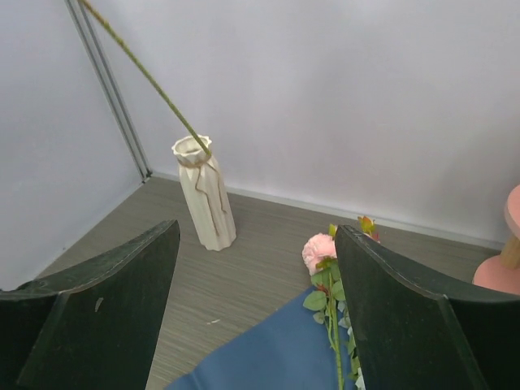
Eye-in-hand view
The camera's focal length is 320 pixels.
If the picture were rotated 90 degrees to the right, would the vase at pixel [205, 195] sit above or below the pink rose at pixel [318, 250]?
above

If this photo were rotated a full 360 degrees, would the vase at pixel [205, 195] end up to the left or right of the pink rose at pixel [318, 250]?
left

